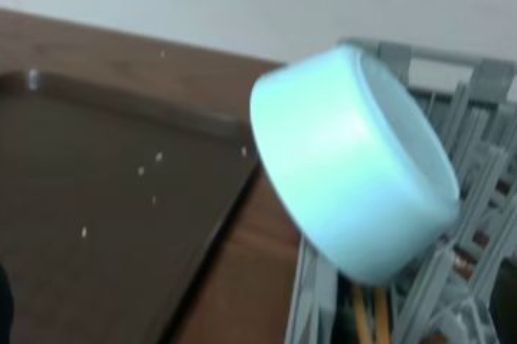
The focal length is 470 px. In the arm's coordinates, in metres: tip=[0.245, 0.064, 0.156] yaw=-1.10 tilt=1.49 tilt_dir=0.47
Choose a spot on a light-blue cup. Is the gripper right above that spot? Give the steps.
Light-blue cup: at (353, 161)
Where the gripper would land: below the picture
Gap right in the picture ≈ 0.041 m
Gap up in the picture ≈ 0.092 m
Picture right, in the arm's axes = (cos(yaw), sin(yaw)) = (cos(-1.10), sin(-1.10)) = (0.454, -0.891)
Picture up, in the arm's axes = (-sin(yaw), cos(yaw)) = (0.891, 0.454)
Move = gap right × picture right + gap up × picture up = 0.041 × (0.454, -0.891) + 0.092 × (0.891, 0.454) = (0.101, 0.005) m
Target = tip + move = (0.245, 0.064) + (0.101, 0.005) = (0.346, 0.069) m
Distance to move = √(0.101² + 0.005²) = 0.101 m
Lined up (within 0.02 m)? 0.101 ≥ 0.02, so no
